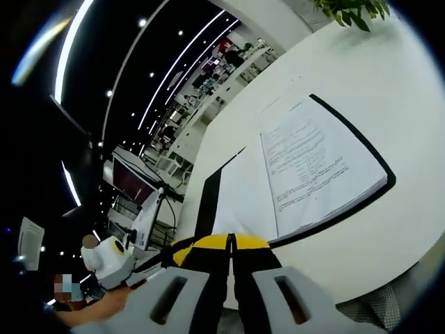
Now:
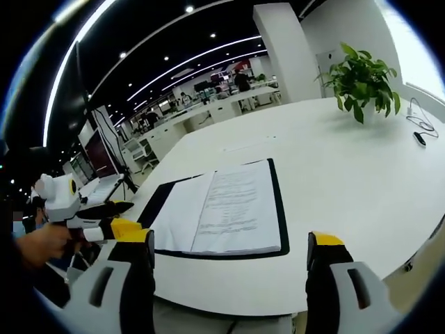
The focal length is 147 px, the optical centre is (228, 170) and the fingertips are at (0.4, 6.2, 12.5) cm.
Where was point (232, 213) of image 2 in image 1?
[308, 166]
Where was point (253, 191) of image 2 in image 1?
[317, 131]
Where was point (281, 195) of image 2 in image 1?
[348, 120]
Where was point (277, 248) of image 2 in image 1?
[384, 180]
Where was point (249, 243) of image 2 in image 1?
[352, 190]
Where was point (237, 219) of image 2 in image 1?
[318, 169]
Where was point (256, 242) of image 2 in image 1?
[359, 185]
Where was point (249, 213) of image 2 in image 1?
[328, 155]
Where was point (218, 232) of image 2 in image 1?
[304, 196]
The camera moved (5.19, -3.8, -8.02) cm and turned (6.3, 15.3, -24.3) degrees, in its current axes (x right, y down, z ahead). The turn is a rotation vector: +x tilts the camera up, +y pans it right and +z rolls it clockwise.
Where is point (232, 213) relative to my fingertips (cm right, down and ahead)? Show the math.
Match in image 1: (308, 166)
Lens distortion: too large to triangulate
Depth by eye: about 32.5 cm
Right of the camera: about 1.0 cm
Down from the camera: about 9.8 cm
Offset = (right, down, depth) - fingertips = (1.0, 9.8, 32.5) - (0.4, 6.2, 12.5) = (0.6, 3.6, 20.0) cm
Between the fingers? no
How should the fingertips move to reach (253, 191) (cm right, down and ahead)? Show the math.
Match in image 1: (317, 131)
Lens distortion: too large to triangulate
Depth by eye: about 36.1 cm
Right of the camera: about 6.3 cm
Down from the camera: about 5.2 cm
Offset = (right, down, depth) - fingertips = (6.3, 5.2, 36.1) - (0.4, 6.2, 12.5) = (5.9, -1.0, 23.6) cm
Between the fingers? no
